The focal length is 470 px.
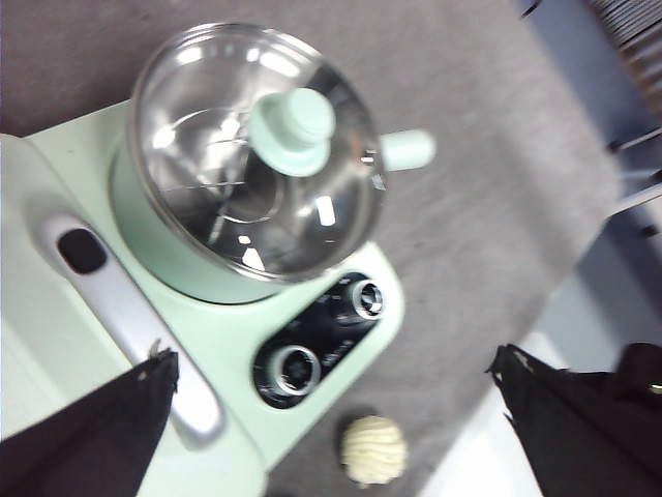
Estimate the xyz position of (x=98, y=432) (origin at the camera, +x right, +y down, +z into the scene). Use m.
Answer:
(-0.045, 0.035, 0.089)

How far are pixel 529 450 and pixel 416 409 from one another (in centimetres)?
37.2

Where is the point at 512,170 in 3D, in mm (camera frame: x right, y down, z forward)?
(237, -108, 644)

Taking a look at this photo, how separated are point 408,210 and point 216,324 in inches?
10.84

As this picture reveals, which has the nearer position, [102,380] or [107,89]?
[102,380]

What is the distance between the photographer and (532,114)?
70.5 cm

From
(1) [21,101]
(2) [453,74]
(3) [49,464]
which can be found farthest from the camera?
(2) [453,74]

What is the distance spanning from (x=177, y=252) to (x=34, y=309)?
0.245 feet

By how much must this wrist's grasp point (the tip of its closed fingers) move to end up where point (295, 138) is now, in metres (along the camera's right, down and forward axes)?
(-0.023, -0.087, 0.119)

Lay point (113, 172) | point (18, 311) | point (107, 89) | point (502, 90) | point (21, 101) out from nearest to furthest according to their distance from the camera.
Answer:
point (18, 311), point (113, 172), point (21, 101), point (107, 89), point (502, 90)

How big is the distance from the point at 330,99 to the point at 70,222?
173mm

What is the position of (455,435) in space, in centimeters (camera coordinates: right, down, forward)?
(11.8, 18.8, 47.5)

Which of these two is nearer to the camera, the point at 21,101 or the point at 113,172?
the point at 113,172

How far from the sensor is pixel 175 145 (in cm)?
27.1

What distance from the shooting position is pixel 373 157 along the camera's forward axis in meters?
0.311

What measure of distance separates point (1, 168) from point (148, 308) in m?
0.111

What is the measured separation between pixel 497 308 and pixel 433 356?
0.394 ft

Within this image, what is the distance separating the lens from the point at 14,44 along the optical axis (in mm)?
352

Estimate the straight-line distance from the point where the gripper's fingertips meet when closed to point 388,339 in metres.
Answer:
0.279

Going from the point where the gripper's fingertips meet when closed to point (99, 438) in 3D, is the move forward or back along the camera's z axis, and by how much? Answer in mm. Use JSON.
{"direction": "back", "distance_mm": 33}

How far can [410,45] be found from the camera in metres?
0.600

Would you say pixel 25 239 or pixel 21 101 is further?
pixel 21 101

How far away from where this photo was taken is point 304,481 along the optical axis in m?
0.384

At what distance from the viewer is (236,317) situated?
0.328 m

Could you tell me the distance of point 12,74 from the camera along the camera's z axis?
0.346m

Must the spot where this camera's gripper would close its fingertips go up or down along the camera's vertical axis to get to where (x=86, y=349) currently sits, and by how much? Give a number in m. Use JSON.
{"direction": "down", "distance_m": 0.023}

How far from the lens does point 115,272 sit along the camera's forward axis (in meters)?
0.229
